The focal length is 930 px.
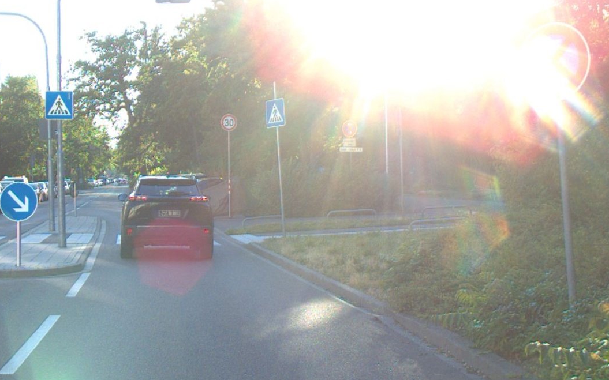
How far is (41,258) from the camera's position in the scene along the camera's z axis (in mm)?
16388

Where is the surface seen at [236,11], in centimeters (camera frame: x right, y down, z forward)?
(-261, -661, 3588)

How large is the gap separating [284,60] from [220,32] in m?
3.03

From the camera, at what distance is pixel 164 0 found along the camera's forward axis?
20.3 metres

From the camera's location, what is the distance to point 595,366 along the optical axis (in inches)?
213

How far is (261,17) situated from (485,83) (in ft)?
59.0

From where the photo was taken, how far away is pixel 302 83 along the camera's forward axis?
134 ft

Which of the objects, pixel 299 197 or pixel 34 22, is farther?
pixel 299 197

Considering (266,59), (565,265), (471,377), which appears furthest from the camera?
(266,59)

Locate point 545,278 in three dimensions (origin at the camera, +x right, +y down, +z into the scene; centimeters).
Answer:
(227, 80, 900)

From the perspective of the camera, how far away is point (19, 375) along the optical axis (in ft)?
22.2

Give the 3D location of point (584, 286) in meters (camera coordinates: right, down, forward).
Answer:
(2.38, 0.78, 8.13)

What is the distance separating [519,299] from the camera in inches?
320

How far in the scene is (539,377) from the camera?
6.62 metres

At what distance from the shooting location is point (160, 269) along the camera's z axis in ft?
48.4

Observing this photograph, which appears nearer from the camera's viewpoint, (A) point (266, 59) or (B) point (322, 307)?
(B) point (322, 307)

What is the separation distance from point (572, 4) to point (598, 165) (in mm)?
31569

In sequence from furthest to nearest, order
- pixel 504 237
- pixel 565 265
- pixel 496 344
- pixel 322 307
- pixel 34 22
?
pixel 34 22, pixel 504 237, pixel 322 307, pixel 565 265, pixel 496 344

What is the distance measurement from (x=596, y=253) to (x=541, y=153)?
15.7 feet

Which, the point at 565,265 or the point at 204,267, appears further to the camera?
the point at 204,267

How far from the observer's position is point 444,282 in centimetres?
952

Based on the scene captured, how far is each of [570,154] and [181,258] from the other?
7.34m

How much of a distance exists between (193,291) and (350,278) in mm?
2261
